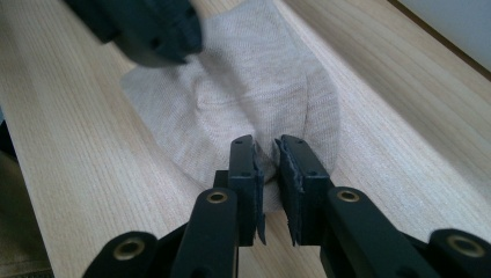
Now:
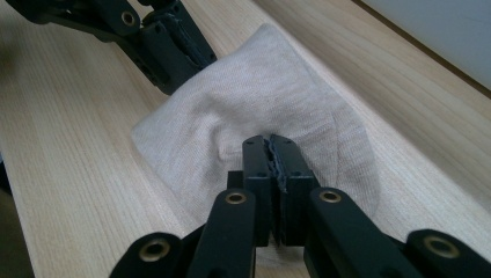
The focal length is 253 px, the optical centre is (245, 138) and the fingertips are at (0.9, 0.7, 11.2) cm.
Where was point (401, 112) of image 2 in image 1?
[389, 82]
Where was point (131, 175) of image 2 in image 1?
[127, 136]
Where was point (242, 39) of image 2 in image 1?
[234, 3]
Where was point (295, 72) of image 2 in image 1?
[276, 34]
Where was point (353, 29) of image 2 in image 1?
[349, 0]
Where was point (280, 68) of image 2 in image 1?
[263, 30]
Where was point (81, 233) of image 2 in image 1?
[81, 189]
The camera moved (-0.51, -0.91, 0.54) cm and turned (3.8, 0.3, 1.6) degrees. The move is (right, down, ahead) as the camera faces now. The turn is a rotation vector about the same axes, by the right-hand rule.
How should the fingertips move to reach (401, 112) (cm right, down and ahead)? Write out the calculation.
Same point in image 1: (389, 82)
Lens distortion: small
With the camera's turn undone = (389, 82) rotated by (-3.8, -0.3, -1.6) degrees = (384, 96)
Shift in x = 384 − 401 = -17 px
Pixels from centre = 384 − 245 = 139 px
Depth = (focal length × move right − pixels from centre × move ahead) ÷ shift = (253 × (-0.51) − 139 × 0.54) ÷ (-17) = (-129.03 − 75.06) ÷ (-17) = -204.09 ÷ (-17) = 12.0 cm
Right of the camera = (x − centre x) × depth ÷ focal length = (401 − 245) × 12.0 ÷ 253 = 7.4 cm
Down from the camera = (y − centre y) × depth ÷ focal length = (112 − 138) × 12.0 ÷ 253 = -1.2 cm
Offset = (right, down, depth) − fingertips = (7.4, -1.2, 12.0) − (0.9, 0.7, 11.2) = (6.5, -1.9, 0.8) cm
Would closing now pinch that exact spot? no
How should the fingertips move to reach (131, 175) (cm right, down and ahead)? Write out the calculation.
Same point in image 1: (127, 136)
Lens distortion: small
With the camera's turn undone = (127, 136) rotated by (-3.8, -0.3, -1.6) degrees = (125, 156)
Shift in y = 156 − 175 = -19 px
Pixels from centre = 156 − 138 = 18 px
Depth = (focal length × move down − pixels from centre × move ahead) ÷ shift = (253 × (-0.91) − 18 × 0.54) ÷ (-19) = (-230.23 − 9.72) ÷ (-19) = -239.95 ÷ (-19) = 12.6 cm
Right of the camera = (x − centre x) × depth ÷ focal length = (131 − 245) × 12.6 ÷ 253 = -5.7 cm
Down from the camera = (y − centre y) × depth ÷ focal length = (175 − 138) × 12.6 ÷ 253 = 1.8 cm
Offset = (right, down, depth) − fingertips = (-5.7, 1.8, 12.6) − (0.9, 0.7, 11.2) = (-6.6, 1.1, 1.4) cm
Would closing now pinch that exact spot? no
